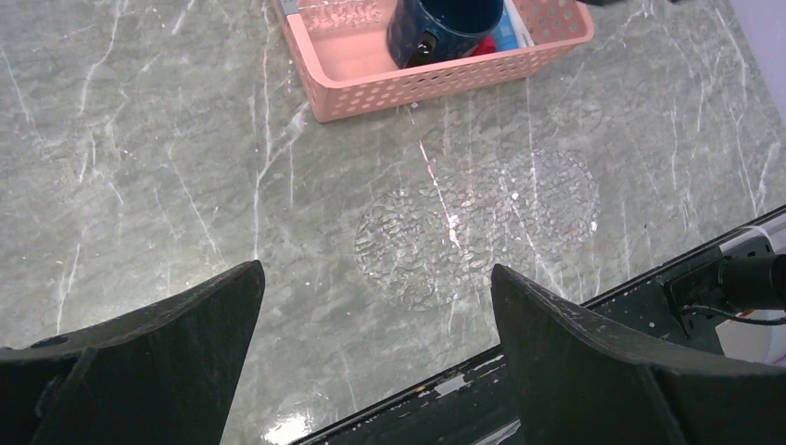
Do you know how far the fingertips are from the pink basket seen at [356, 83]?
A) 20.0 centimeters B) 9.2 centimeters
A)
If the hand keeps moving straight where it points, how far until the fingertips are level with the dark blue mug seen at [437, 28]?
A) 25.9 centimeters B) 60.7 centimeters C) 16.9 centimeters D) 39.6 centimeters
A)
left or right to line up w/ the dark blue mug seen at [437, 28]?
A) left B) right
B)
